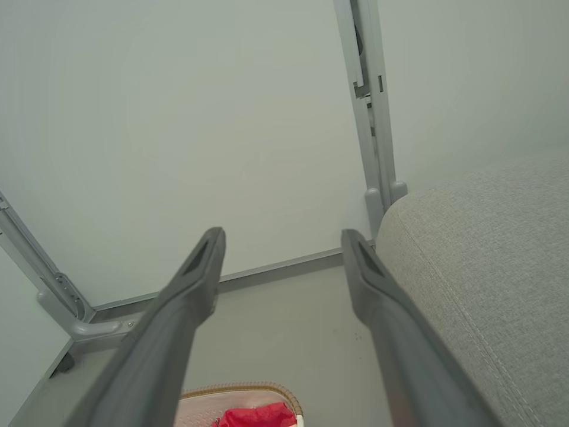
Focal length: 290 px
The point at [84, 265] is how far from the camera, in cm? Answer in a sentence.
From the lens, the point at [84, 265] is about 84.9 centimetres away.

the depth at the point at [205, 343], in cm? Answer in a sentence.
The point at [205, 343] sits 77.1 centimetres from the camera.

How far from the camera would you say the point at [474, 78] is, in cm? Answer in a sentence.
The depth of the point at [474, 78] is 65.1 centimetres.

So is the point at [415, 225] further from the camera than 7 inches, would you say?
yep

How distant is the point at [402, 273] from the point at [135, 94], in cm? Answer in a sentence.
Measured in 3D, the distance from the point at [135, 94] to the point at [402, 273] is 66.1 centimetres.

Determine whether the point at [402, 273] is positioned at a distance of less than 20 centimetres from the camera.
nope

